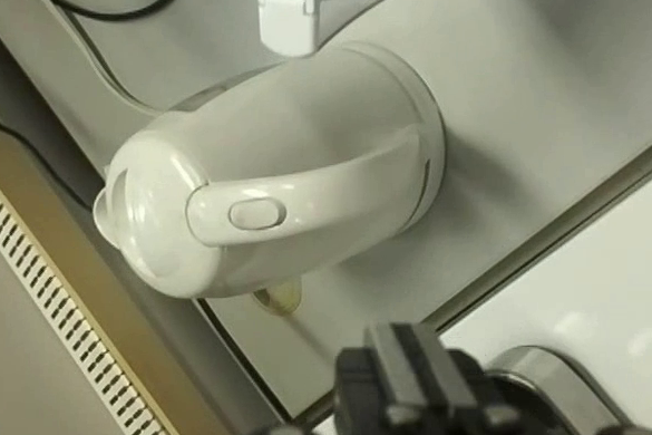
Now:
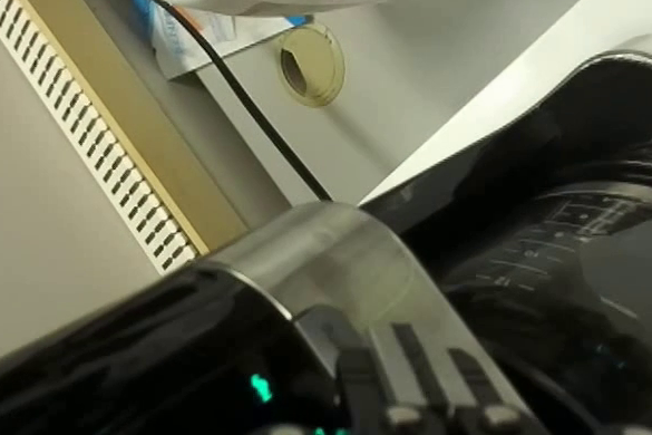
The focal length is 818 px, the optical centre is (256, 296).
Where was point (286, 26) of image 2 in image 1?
hidden
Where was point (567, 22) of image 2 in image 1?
[470, 322]
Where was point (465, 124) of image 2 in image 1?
hidden
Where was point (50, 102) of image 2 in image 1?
[50, 317]
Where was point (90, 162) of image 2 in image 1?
[92, 378]
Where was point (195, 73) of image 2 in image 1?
hidden
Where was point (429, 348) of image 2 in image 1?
on the gripper
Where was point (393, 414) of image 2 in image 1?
on the gripper
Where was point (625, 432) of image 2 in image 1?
on the gripper
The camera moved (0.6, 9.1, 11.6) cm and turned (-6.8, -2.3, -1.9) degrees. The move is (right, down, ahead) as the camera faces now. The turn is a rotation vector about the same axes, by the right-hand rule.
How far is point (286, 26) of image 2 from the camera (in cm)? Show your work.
Match in image 1: hidden, so can't triangulate
Depth ≈ 68.5 cm
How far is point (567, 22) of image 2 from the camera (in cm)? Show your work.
Match in image 1: (470, 322)
Lens distortion: small
Without the rotation = (470, 322) rotated by (6.8, 2.3, 1.9) degrees = (507, 232)
Disparity in y = 232 − 22 = 210 px
Pixels from centre = 232 − 296 = -64 px
Depth = (focal length × move down − pixels from centre × move ahead) ÷ disparity = (818 × 9.1 − (-64) × 11.6) ÷ 210 = (7443.8 − (-742.4)) ÷ 210 = 8186.2 ÷ 210 = 39.0 cm
